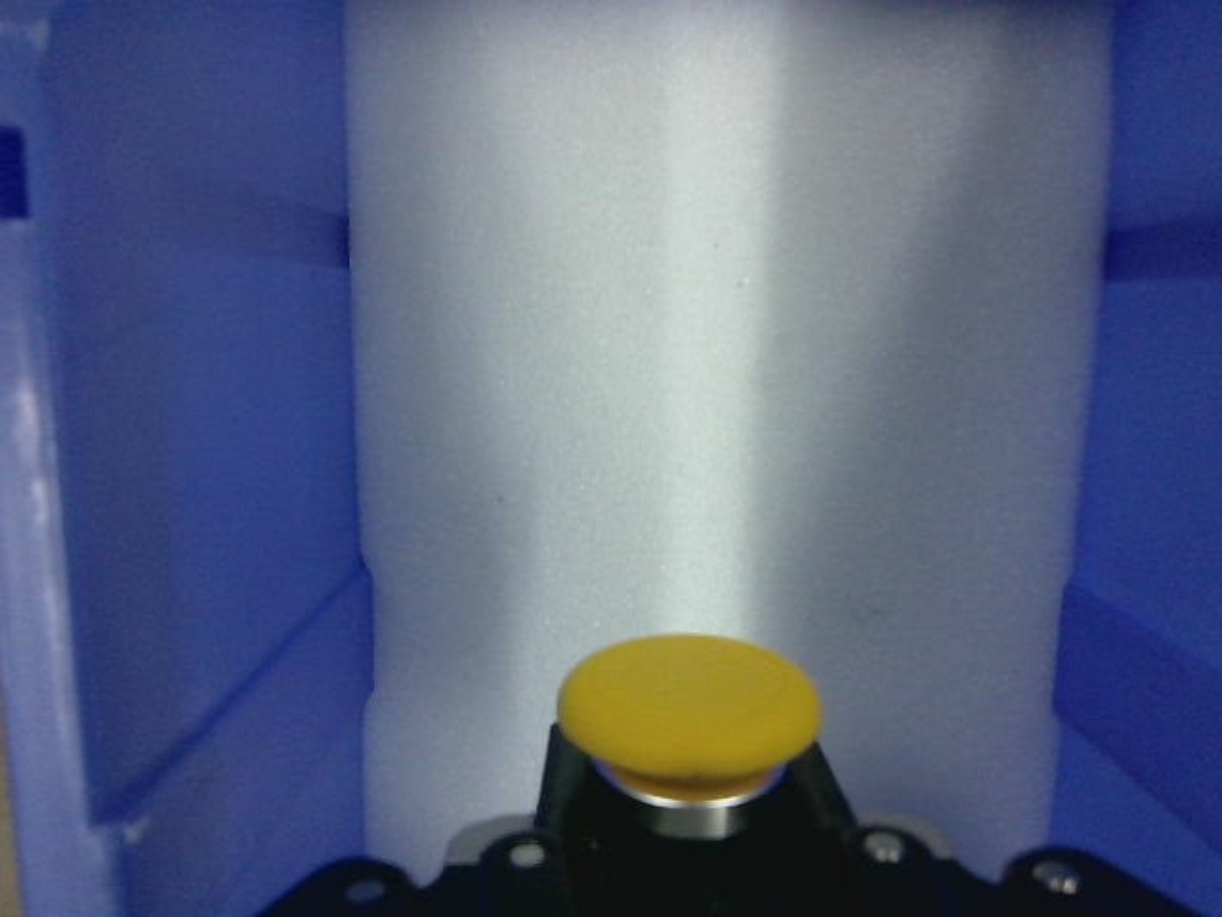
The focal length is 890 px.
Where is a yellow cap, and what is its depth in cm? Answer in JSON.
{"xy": [690, 715], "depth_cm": 13.8}
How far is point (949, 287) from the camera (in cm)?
20.6
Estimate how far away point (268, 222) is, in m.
0.159
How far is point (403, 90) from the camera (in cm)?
20.0
